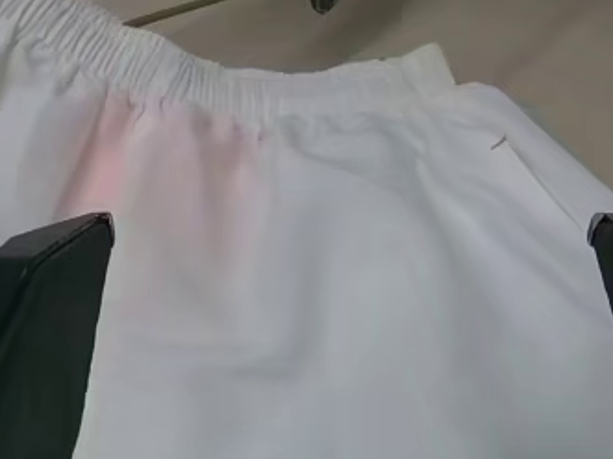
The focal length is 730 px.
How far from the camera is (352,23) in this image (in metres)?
0.425

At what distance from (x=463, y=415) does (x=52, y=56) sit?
0.224 meters

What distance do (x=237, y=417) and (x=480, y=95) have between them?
19.5cm

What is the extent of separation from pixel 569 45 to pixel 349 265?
0.610 ft

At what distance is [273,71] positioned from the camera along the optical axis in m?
0.401

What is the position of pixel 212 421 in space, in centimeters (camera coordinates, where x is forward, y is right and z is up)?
(26.0, -3.3, -6.7)

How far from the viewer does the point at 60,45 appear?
1.045 feet

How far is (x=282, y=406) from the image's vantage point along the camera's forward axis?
0.260m

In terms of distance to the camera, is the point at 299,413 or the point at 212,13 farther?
the point at 212,13

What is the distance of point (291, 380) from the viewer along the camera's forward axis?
265 mm

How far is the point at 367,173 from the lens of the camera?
0.331 m

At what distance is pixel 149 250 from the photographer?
0.306 metres

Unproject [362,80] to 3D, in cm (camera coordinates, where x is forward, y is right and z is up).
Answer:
(38.0, 2.8, 7.7)

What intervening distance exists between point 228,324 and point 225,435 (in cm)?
4.5

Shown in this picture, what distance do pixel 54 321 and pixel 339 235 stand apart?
233 millimetres

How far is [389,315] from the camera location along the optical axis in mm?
280

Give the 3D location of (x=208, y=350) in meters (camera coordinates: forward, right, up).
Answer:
(0.278, -0.037, -0.045)

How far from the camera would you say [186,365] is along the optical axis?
0.275 metres

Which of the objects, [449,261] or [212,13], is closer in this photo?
[449,261]

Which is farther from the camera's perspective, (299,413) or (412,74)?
(412,74)

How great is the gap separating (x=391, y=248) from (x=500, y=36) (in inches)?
6.51
